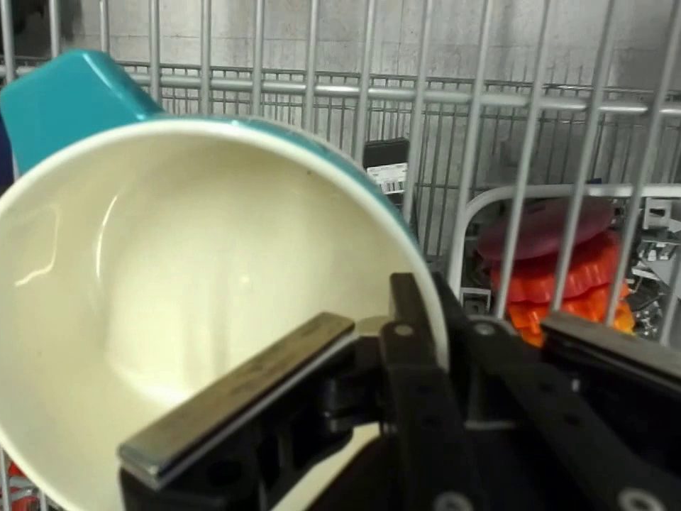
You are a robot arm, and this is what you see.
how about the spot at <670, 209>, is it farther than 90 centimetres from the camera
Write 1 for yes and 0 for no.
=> 0
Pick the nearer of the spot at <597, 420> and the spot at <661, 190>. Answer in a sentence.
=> Of the spot at <597, 420> and the spot at <661, 190>, nearest the camera position is the spot at <597, 420>.
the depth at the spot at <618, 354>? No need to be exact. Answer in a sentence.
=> The depth of the spot at <618, 354> is 12 centimetres.
